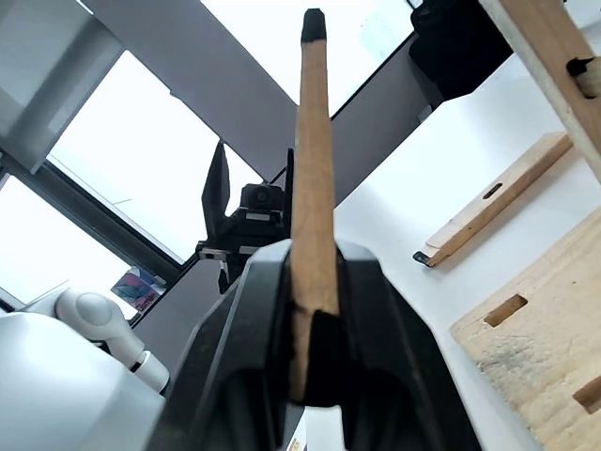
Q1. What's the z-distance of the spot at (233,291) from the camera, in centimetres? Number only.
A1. 6.8

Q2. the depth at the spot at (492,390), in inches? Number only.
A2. 9.0

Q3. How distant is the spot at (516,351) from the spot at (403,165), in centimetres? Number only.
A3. 64.2

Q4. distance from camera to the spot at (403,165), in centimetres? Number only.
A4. 77.7

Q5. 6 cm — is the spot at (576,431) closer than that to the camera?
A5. no

